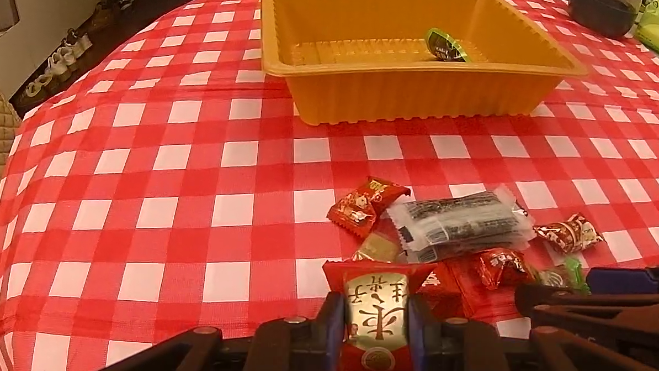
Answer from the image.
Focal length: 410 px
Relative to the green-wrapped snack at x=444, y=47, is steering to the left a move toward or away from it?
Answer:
away from
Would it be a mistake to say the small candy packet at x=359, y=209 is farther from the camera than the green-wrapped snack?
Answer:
yes
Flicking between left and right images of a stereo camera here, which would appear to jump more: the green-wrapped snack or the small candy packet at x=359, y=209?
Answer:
the small candy packet
